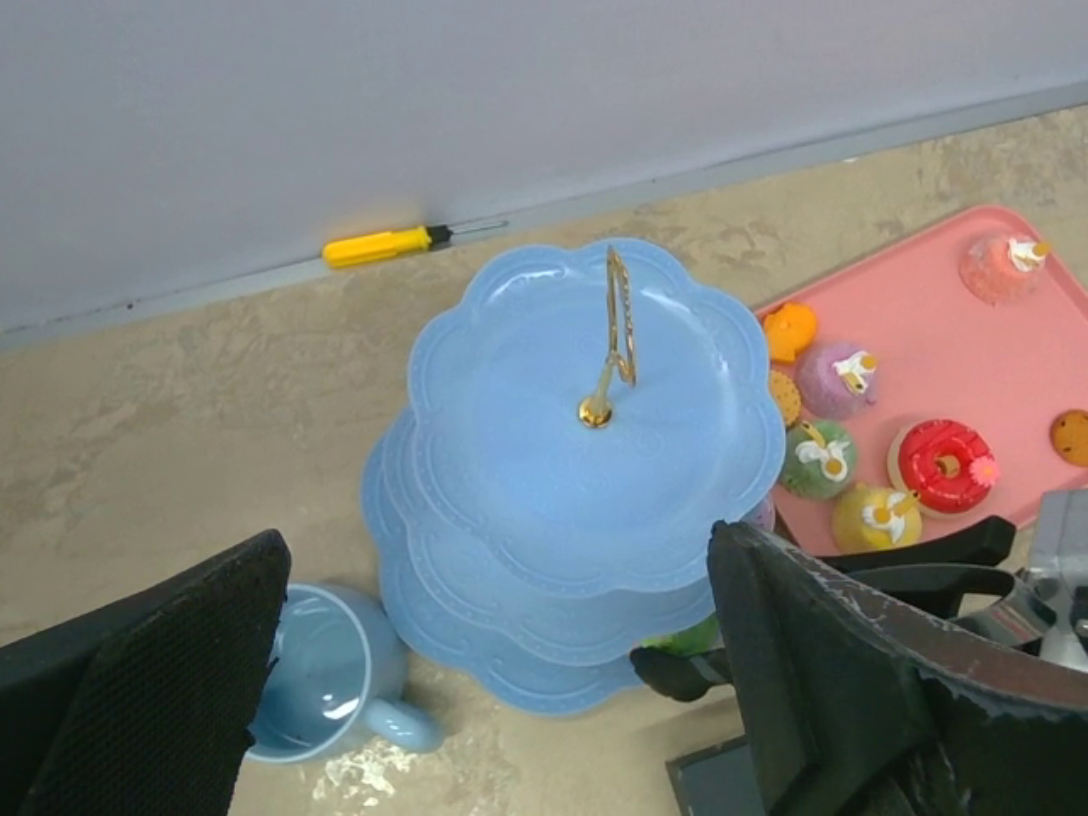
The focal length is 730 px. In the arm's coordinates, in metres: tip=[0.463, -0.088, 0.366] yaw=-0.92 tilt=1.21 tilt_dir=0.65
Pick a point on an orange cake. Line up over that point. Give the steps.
Orange cake: at (789, 323)
Where the gripper would land: (520, 634)
Gap right in the image ≈ 0.192 m
Gap up in the image ≈ 0.228 m
Image right, in the arm's axes = (cos(yaw), sin(yaw)) = (cos(-0.92), sin(-0.92)) = (0.606, -0.796)
Image up, in the arm's axes = (-sin(yaw), cos(yaw)) = (0.796, 0.606)
Move = gap right * image right + gap up * image up = 0.192 * (0.606, -0.796) + 0.228 * (0.796, 0.606) = (0.298, -0.015) m
New position = tip + move = (0.463, -0.088) + (0.298, -0.015) = (0.761, -0.103) m
Distance to move = sqrt(0.298^2 + (-0.015)^2) = 0.298 m
Lined up already (within 0.02 m)? 0.298 >= 0.02, so no
